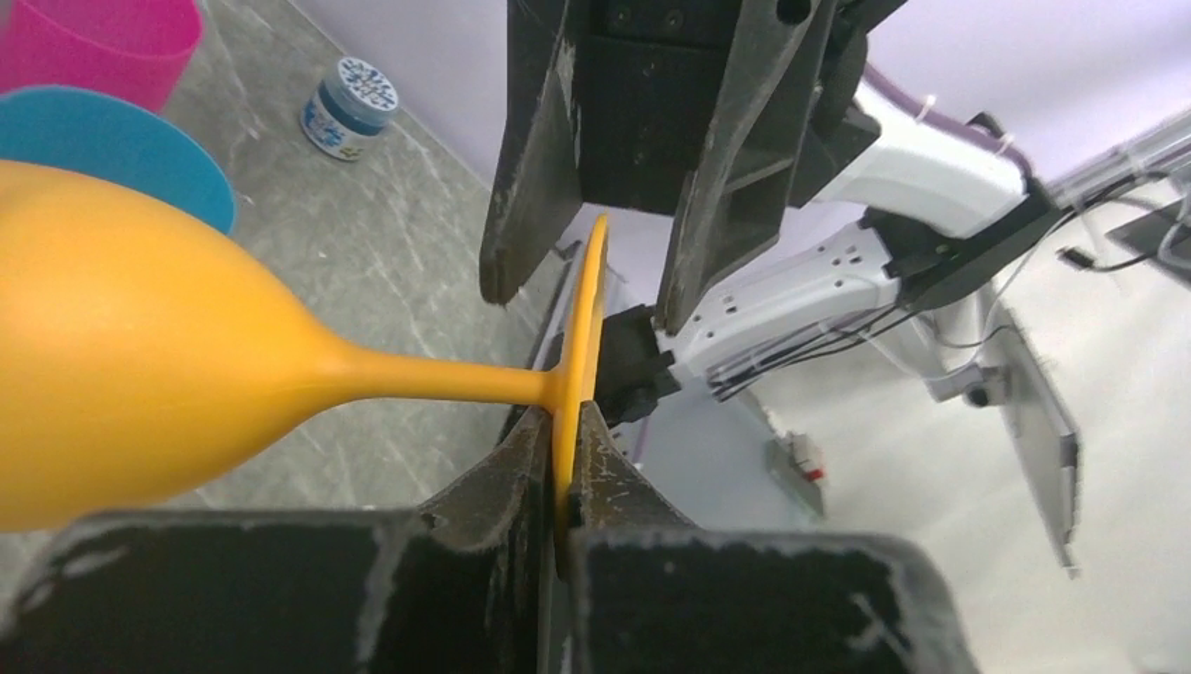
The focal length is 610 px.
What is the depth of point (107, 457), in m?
0.11
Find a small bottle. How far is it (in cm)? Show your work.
Pixel: (349, 111)
Edge pixels: (321, 148), (379, 71)
Span in the image = sqrt((379 - 321)^2 + (148 - 71)^2) = 96 px
Actual span: about 8.8 cm
Depth = focal length * actual span / span in the image = 610 * 8.8 / 96 = 55.9 cm
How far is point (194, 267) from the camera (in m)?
0.12
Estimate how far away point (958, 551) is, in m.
1.25
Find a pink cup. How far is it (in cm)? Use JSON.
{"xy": [59, 52], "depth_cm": 25.8}
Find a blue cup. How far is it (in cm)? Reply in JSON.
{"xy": [80, 132], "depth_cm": 25.4}
